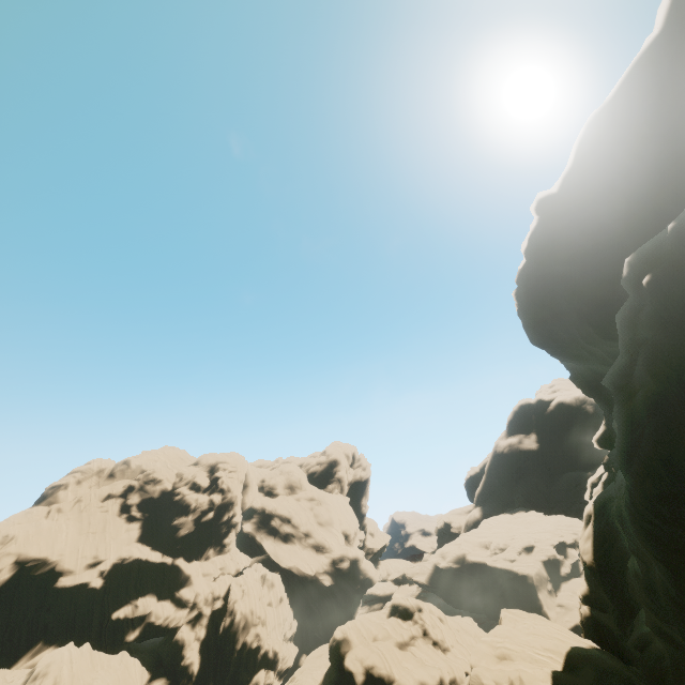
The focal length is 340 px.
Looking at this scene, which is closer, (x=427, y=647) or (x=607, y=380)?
(x=607, y=380)

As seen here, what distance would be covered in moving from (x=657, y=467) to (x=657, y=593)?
6.09 metres

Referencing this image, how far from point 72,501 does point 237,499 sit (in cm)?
2618

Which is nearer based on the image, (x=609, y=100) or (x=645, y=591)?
(x=645, y=591)

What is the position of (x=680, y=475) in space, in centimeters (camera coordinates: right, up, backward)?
(883, -349, -896)

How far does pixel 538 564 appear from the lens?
57344 millimetres

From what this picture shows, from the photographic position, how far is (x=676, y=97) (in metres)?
22.3

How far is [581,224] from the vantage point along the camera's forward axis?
31.3 m

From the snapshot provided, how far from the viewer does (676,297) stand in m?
9.57

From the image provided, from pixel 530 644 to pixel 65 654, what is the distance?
44.7 m

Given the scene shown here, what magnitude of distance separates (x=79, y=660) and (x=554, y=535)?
236 ft

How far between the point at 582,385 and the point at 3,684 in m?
72.8

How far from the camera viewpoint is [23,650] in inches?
1631

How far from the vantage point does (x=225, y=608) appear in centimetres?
5016

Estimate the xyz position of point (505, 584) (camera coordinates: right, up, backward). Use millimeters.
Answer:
(27730, -41186, -58188)

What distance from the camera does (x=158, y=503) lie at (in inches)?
2403

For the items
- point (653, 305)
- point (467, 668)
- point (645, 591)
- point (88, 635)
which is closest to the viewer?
point (653, 305)

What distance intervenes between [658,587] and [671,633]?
455 cm

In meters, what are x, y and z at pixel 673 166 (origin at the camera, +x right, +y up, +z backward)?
(22.29, 11.85, -23.05)

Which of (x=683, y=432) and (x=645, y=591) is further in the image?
(x=645, y=591)

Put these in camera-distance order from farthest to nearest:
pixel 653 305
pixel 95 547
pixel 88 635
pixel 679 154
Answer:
pixel 95 547, pixel 88 635, pixel 679 154, pixel 653 305

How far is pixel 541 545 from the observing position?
2410 inches

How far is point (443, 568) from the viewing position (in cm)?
6856
